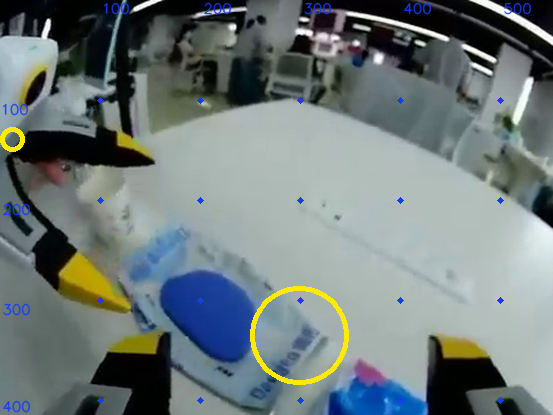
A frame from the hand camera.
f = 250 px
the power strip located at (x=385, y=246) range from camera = 337mm
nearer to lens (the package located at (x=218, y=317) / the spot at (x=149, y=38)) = the package located at (x=218, y=317)
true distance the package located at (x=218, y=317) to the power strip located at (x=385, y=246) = 248mm
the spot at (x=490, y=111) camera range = 3335mm
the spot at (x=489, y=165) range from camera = 3133mm
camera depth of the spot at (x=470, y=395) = 45mm
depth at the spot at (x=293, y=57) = 2422mm
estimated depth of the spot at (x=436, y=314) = 247mm
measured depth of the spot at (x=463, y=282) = 290mm
